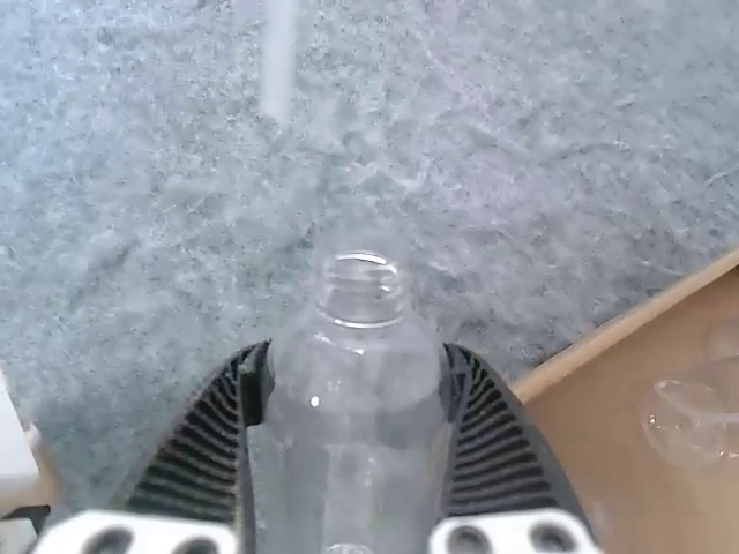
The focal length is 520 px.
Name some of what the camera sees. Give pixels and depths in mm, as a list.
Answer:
- blurred strip [278, 59]: 270 mm
- cardboard box [601, 454]: 222 mm

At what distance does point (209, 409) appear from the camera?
10.7 centimetres

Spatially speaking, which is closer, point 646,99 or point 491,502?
point 491,502

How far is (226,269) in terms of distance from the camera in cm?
23.1

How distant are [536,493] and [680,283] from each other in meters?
0.195

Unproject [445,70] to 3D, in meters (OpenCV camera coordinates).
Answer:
(0.035, -0.110, 0.277)

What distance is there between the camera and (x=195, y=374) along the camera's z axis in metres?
0.215

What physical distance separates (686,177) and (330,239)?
0.606 ft

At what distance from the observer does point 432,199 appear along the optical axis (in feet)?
0.821

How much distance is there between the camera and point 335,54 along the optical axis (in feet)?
0.900

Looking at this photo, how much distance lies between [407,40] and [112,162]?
16.2 cm

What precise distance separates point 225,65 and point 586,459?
253 millimetres

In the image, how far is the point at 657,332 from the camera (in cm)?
24.1

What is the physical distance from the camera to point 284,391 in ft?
0.401

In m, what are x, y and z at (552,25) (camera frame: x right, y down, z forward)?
(0.097, -0.142, 0.295)

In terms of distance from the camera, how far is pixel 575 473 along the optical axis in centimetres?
21.8
